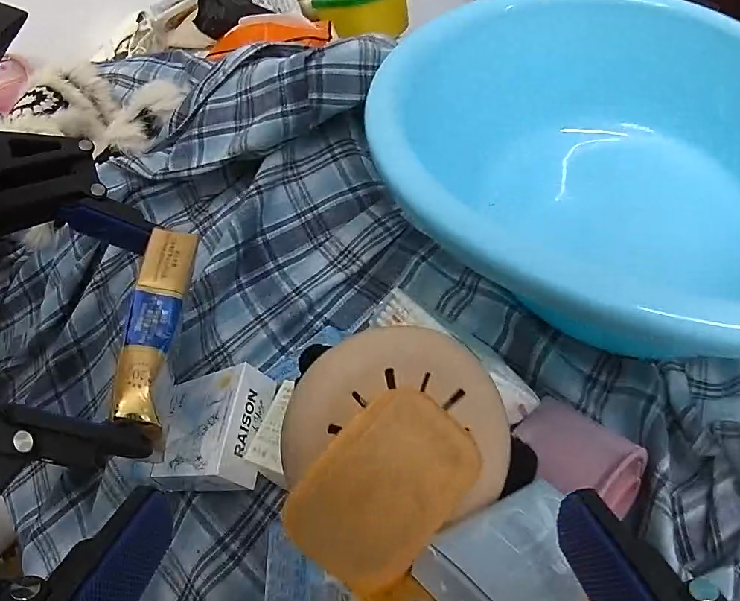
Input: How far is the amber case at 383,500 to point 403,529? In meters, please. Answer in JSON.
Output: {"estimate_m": 0.011}
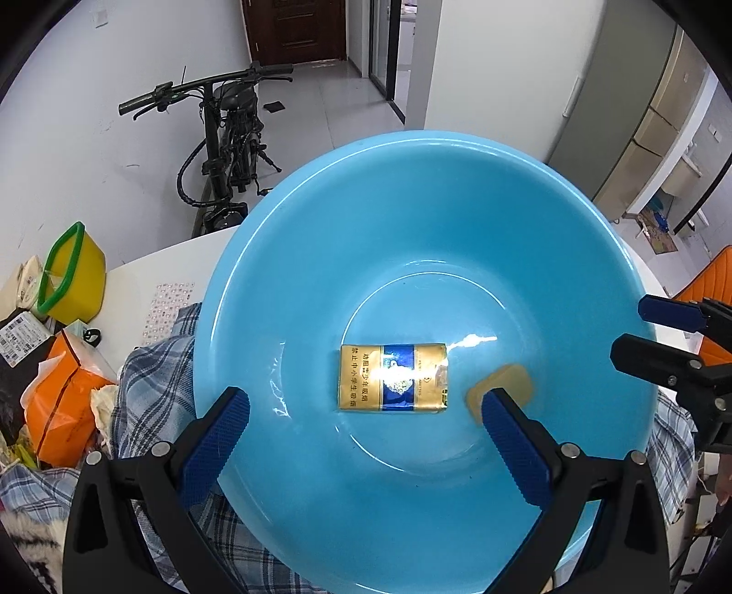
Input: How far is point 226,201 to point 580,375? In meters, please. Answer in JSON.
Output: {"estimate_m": 0.940}
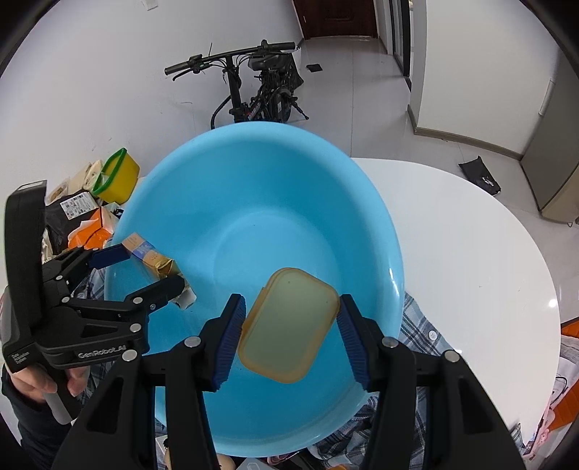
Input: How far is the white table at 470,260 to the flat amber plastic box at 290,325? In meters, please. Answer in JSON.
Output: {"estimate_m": 0.273}
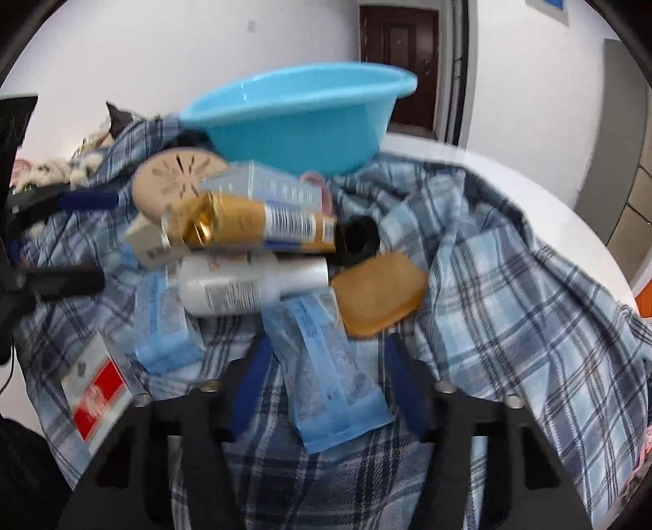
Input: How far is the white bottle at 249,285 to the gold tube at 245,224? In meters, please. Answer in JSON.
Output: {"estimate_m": 0.050}
